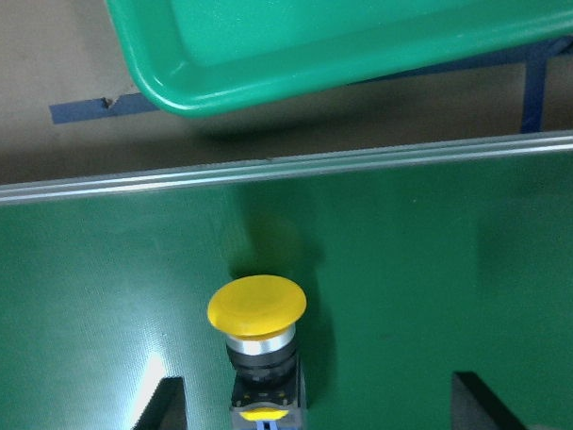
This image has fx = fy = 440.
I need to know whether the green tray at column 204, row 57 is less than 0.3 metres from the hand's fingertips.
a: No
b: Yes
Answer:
b
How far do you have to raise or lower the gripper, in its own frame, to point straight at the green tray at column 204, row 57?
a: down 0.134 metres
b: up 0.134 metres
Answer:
b
